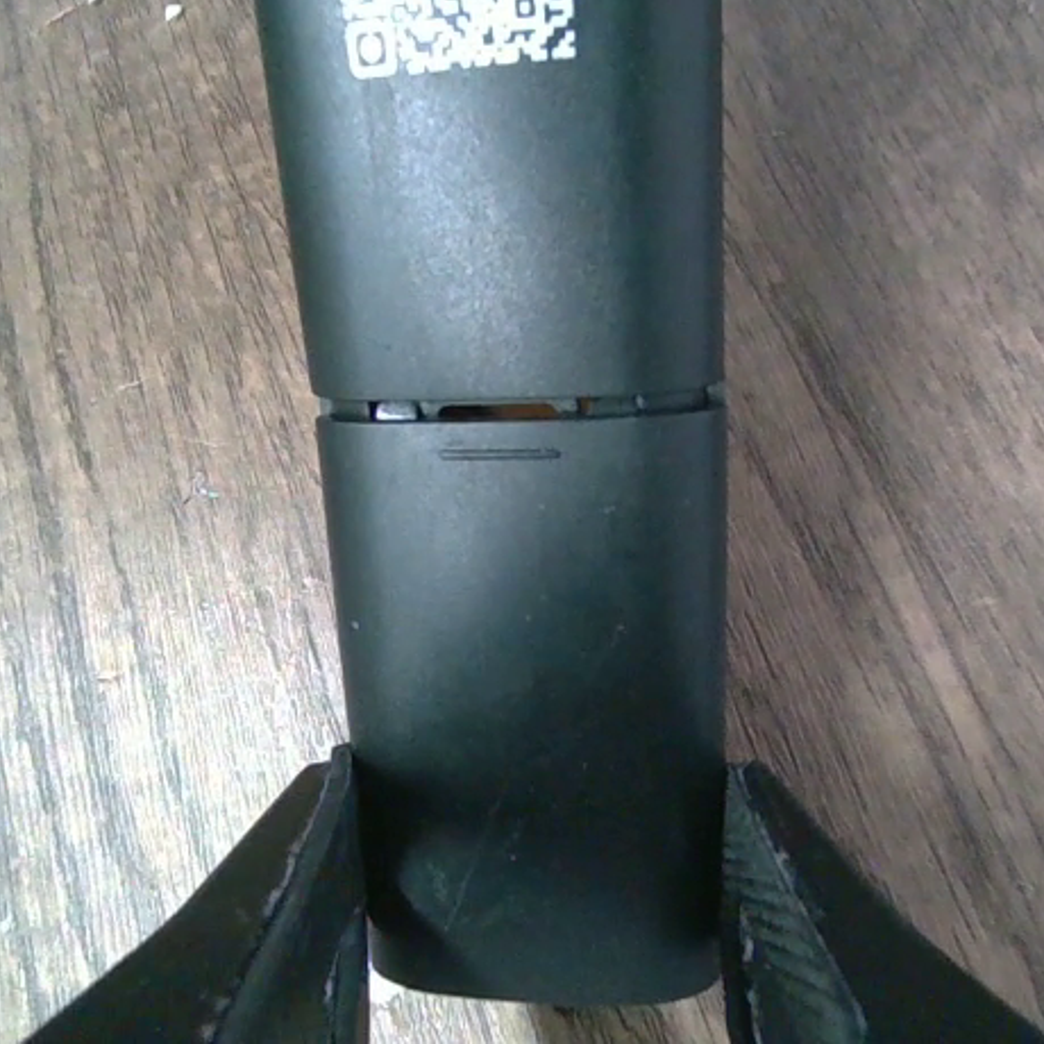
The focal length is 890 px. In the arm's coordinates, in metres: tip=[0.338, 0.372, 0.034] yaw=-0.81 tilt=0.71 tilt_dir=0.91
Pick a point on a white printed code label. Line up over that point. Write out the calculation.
White printed code label: at (423, 12)
Where the gripper would land: (582, 819)
Offset right in the picture ≈ -0.007 m
Offset up in the picture ≈ 0.064 m
Picture right, in the arm's axes = (cos(yaw), sin(yaw)) = (cos(-0.81), sin(-0.81)) = (0.689, -0.724)
Picture up, in the arm's axes = (-sin(yaw), cos(yaw)) = (0.724, 0.689)
Move = offset right × picture right + offset up × picture up = -0.007 × (0.689, -0.724) + 0.064 × (0.724, 0.689) = (0.042, 0.049) m
New position = tip + move = (0.338, 0.372) + (0.042, 0.049) = (0.380, 0.421) m
Distance to move = √(0.042² + 0.049²) = 0.065 m
Lined up to begin with (within 0.02 m)? 0.065 ≥ 0.02, so no
